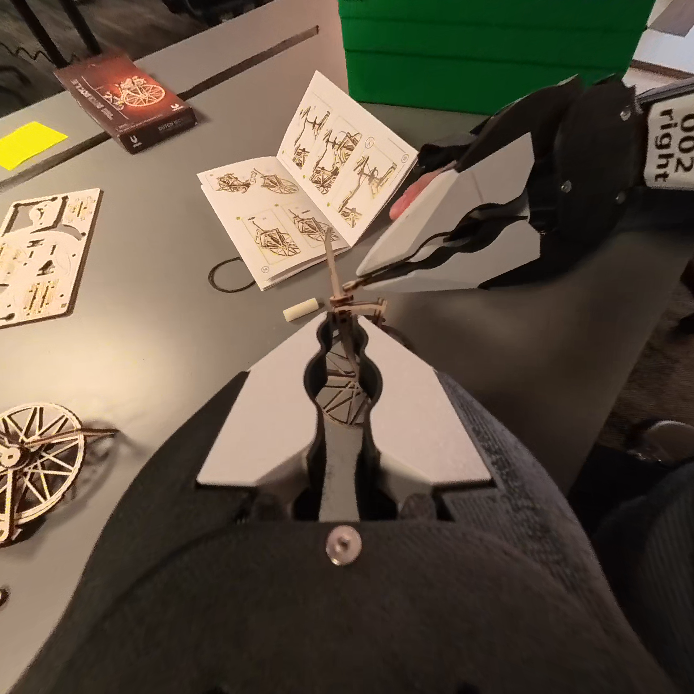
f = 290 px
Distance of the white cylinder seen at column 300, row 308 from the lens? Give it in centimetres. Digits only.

22.7

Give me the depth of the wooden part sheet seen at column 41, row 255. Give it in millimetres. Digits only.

272

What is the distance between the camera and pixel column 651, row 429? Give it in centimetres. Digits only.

79.0

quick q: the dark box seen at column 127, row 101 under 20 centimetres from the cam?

Nope

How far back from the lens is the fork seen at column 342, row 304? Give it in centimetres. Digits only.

14.7

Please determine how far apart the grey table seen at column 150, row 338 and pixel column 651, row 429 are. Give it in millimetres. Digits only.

1153

